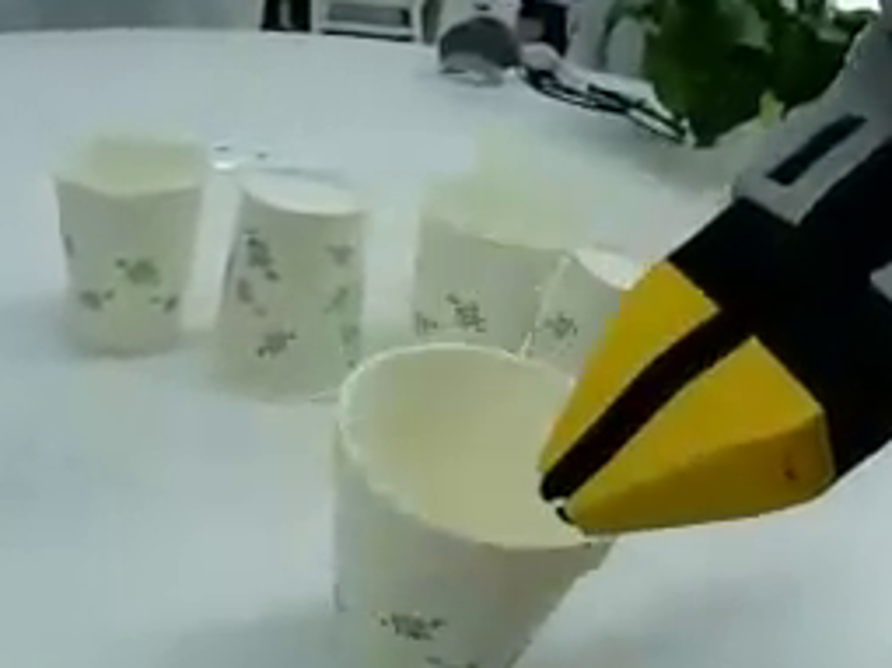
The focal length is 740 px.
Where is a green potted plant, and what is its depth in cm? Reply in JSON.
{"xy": [746, 43], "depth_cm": 67.4}
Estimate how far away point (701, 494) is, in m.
0.125
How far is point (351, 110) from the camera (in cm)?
73.2
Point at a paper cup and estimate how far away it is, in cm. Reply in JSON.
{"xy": [288, 334], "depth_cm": 30.2}
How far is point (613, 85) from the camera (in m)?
1.287
